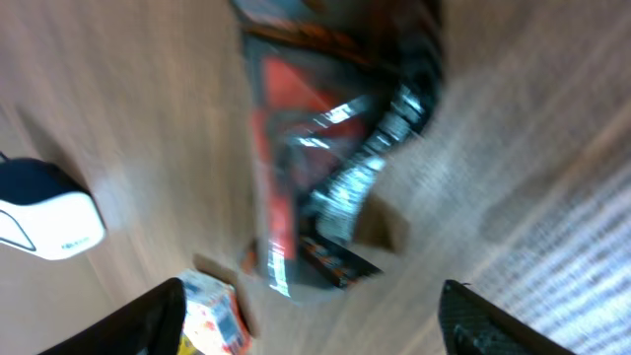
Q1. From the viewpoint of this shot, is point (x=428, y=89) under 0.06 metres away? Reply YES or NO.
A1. NO

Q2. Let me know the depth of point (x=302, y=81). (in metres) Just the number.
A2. 0.086

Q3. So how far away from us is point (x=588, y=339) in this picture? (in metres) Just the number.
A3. 0.100

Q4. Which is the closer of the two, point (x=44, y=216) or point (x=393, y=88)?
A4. point (x=393, y=88)

